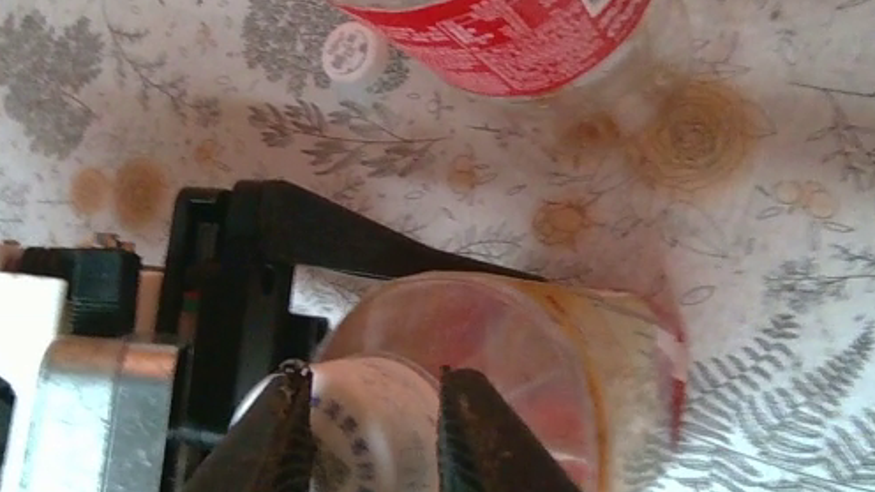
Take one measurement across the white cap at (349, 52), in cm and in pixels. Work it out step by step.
Actual span ~ 3.1 cm
Opposite edges: (325, 41), (384, 70)
Apparent span = sqrt((384 - 325)**2 + (70 - 41)**2) = 66 px
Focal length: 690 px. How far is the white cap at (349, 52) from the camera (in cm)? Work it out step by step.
Distance = focal length * actual span / apparent span = 690 * 3.1 / 66 = 32.4 cm
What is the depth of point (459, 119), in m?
0.295
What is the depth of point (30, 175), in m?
0.430
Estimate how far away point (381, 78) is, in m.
0.316
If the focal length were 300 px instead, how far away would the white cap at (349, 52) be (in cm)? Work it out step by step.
Distance = focal length * actual span / apparent span = 300 * 3.1 / 66 = 14.1 cm
